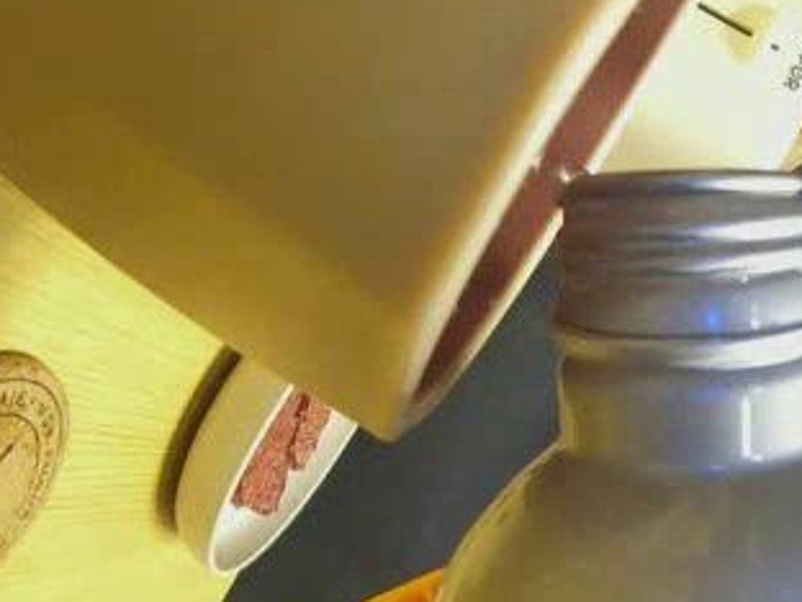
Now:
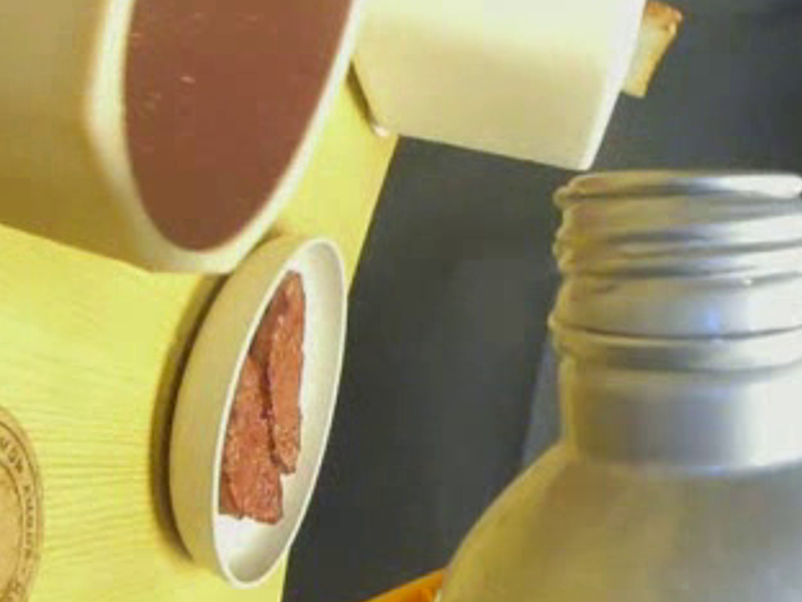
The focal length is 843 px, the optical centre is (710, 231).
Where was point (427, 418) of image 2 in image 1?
[439, 452]
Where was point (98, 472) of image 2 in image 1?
[121, 441]
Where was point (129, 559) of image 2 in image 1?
[117, 525]
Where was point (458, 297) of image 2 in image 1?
[510, 345]
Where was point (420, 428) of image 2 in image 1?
[428, 460]
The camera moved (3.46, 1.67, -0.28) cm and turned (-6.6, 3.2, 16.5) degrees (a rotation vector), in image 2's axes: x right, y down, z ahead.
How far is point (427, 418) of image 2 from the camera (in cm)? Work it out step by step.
In image 1: (439, 452)
Lens distortion: too large to triangulate
Depth ≈ 66.9 cm
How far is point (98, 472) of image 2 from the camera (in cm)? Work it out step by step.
In image 1: (121, 441)
Lens distortion: too large to triangulate
Depth ≈ 24.8 cm
